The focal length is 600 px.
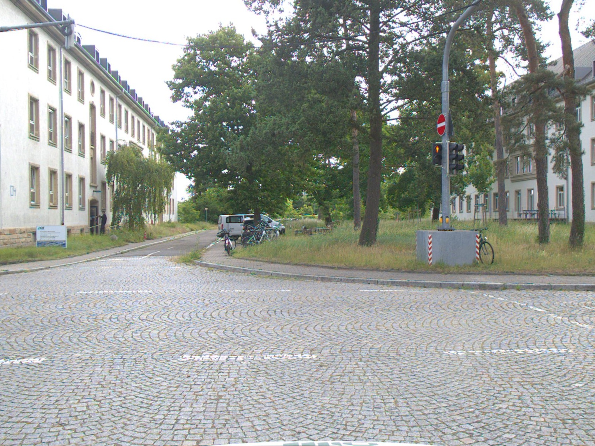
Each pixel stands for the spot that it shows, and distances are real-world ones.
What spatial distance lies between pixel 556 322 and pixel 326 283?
22.9 feet

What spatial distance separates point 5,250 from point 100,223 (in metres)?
17.7

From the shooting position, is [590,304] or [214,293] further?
[214,293]

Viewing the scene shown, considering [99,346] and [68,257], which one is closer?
[99,346]

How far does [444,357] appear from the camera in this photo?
6715 millimetres

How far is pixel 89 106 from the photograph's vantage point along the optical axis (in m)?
42.9

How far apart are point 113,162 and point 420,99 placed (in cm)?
2951

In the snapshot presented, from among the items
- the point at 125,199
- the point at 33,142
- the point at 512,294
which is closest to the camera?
the point at 512,294

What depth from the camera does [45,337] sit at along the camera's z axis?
25.7 ft

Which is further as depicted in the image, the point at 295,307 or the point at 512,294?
the point at 512,294

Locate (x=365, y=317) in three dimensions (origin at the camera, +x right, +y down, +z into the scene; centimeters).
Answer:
(104, 137, 918)

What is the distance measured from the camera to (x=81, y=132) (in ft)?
136

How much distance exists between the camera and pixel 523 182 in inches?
2477

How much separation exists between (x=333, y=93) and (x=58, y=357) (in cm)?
1874

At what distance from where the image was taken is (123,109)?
54.4 meters

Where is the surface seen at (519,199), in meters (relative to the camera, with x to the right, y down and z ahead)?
(23.81, -2.44, 64.29)

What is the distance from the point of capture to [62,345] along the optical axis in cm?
742

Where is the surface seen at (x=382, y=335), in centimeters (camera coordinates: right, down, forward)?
(112, 141, 795)

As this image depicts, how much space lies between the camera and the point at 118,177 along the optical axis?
47.5m

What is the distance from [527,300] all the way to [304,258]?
9.76 m

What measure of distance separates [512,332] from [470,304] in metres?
2.46

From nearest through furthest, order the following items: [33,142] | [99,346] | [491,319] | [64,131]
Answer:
[99,346]
[491,319]
[33,142]
[64,131]

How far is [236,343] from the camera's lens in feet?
24.5
